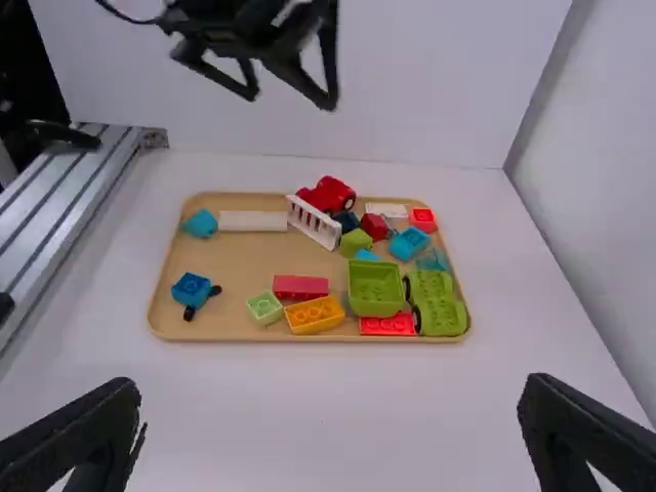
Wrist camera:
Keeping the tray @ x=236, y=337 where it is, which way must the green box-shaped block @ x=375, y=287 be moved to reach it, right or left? left
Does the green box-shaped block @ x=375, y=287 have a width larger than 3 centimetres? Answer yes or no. yes
